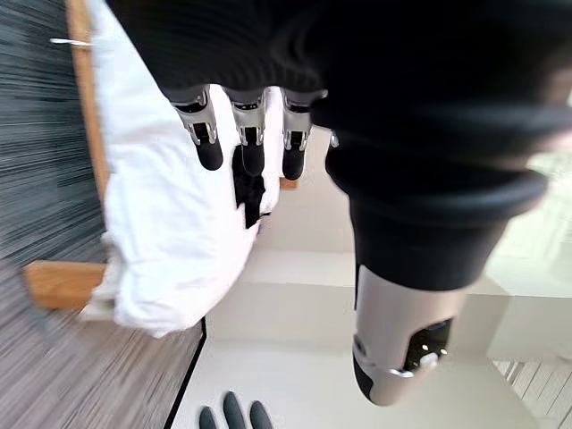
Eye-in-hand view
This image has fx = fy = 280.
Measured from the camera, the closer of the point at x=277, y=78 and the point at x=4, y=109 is the point at x=277, y=78.
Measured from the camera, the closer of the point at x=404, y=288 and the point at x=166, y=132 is the point at x=404, y=288.
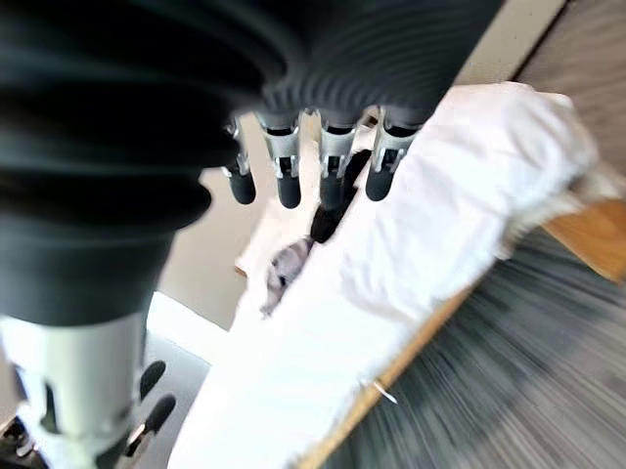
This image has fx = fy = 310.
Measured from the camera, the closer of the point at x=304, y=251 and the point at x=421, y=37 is the point at x=421, y=37.
